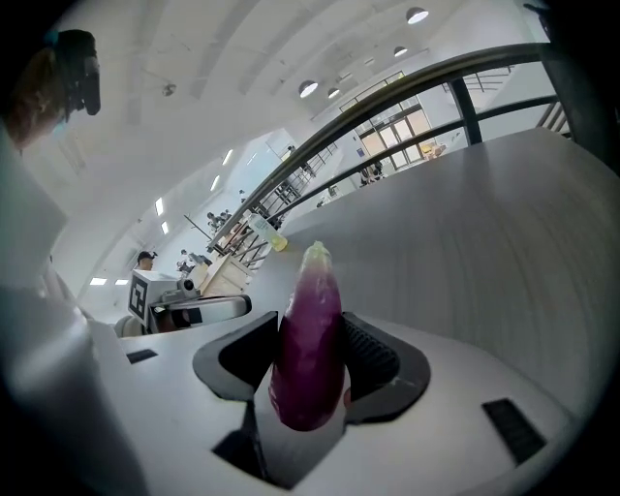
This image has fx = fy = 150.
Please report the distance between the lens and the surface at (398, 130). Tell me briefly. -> 477.8 centimetres or so.
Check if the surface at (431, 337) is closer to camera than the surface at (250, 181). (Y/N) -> Y.
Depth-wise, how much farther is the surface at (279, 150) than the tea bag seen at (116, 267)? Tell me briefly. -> I don't see a tea bag.
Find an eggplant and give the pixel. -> (312, 309)
